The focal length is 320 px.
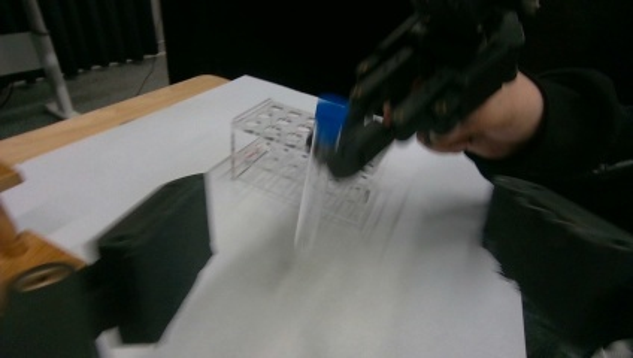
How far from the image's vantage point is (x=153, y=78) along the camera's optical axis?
2.072 meters

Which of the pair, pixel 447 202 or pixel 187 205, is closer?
pixel 187 205

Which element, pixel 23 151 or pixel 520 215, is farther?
pixel 23 151

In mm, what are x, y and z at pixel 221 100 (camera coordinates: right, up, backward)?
(-155, 130, -537)

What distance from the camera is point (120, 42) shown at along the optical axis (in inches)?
81.58

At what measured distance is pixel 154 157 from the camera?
379mm

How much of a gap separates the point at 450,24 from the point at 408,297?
0.207 metres

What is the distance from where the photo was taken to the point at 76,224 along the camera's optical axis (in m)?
0.282

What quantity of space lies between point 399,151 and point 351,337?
0.308 meters

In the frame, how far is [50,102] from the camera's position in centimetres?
163.3

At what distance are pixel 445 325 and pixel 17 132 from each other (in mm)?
1832

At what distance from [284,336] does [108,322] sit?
0.601 ft

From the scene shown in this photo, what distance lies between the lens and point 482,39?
18.6cm

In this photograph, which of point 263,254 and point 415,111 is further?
point 263,254

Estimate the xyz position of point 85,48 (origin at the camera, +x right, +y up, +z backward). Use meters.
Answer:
(-1.373, 0.782, -1.921)

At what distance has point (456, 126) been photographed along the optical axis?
183mm

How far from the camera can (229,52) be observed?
1.379 meters

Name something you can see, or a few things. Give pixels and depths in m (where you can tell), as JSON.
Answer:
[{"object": "blurred tube", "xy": [317, 179], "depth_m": 0.190}, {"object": "clear rack", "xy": [279, 140]}]
